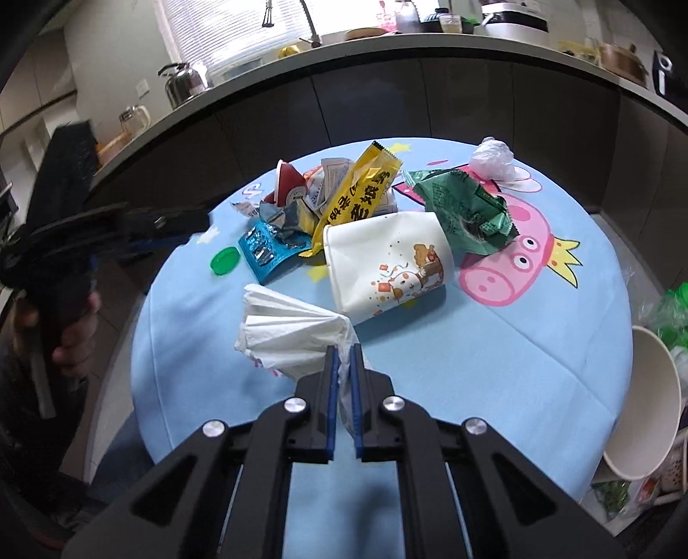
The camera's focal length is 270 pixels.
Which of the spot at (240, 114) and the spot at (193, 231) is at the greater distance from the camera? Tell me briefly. The spot at (240, 114).
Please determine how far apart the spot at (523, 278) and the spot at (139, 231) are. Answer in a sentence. That's roughly 262 mm.
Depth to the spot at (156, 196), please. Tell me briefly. Maybe 861 mm.
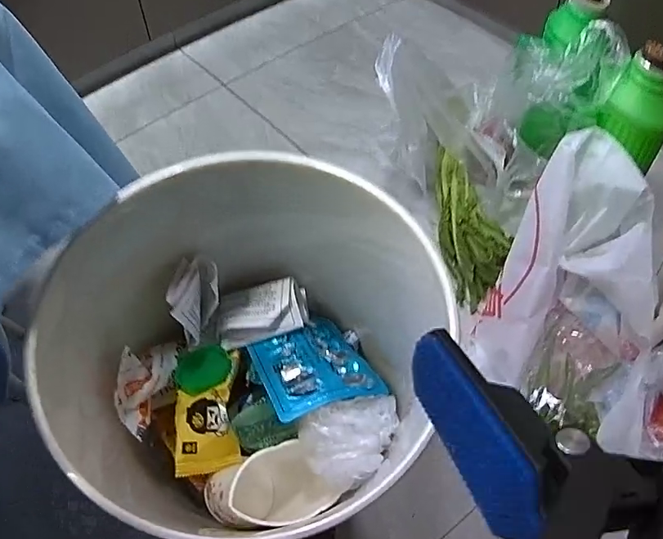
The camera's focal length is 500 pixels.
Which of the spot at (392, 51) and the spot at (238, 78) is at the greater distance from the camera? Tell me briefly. The spot at (238, 78).
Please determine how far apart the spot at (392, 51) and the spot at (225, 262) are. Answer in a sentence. That's roughly 495 mm.
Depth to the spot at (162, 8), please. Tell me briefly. Maybe 967 mm.
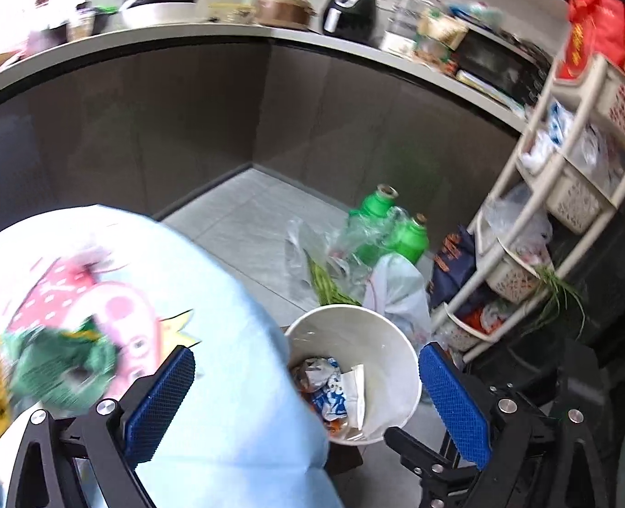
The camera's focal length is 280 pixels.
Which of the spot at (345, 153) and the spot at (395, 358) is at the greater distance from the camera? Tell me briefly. The spot at (345, 153).
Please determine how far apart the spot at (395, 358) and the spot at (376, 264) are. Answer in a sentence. That's roughly 502 mm.
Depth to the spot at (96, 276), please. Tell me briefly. Maybe 224 mm.
